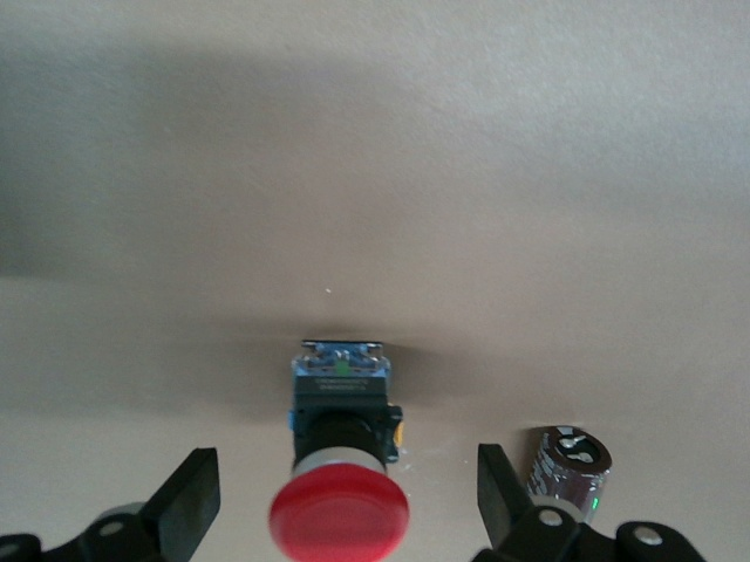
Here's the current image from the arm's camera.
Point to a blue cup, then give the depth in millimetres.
The camera can't see the blue cup from here.
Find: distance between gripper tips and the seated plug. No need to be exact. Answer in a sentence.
I can't answer that: there isn't a seated plug in the photo.
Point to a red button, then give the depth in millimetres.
(341, 470), 120 mm
